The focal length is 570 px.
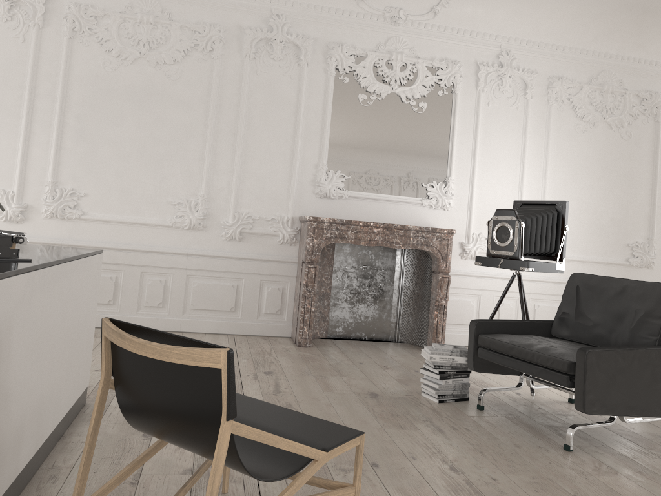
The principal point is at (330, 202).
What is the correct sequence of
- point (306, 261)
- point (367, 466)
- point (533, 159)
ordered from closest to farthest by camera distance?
point (367, 466) < point (306, 261) < point (533, 159)

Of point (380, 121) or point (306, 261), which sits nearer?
point (306, 261)

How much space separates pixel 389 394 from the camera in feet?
13.2

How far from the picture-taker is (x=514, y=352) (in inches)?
139

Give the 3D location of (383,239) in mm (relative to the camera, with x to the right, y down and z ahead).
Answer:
(522, 362, 5593)

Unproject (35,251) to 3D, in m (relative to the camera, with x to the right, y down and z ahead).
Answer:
(-1.41, 0.24, 2.74)

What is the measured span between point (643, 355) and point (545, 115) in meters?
3.76

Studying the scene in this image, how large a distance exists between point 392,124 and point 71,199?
3322 mm

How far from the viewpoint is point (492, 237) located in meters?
4.62

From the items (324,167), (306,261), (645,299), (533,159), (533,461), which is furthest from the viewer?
(533,159)

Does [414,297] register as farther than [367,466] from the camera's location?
Yes

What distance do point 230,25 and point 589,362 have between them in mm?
4528

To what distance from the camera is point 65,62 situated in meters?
5.48

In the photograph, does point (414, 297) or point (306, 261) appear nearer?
point (306, 261)

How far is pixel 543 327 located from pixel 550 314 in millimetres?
2430

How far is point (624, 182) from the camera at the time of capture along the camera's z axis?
263 inches

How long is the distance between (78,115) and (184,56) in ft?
3.86

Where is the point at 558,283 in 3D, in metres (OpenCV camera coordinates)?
(2.57, 0.91, 6.43)

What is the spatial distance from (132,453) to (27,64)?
13.8 feet

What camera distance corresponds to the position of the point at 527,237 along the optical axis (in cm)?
450

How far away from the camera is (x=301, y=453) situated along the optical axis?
1746 millimetres

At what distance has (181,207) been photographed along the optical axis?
5.67 m

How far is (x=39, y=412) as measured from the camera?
2.31m
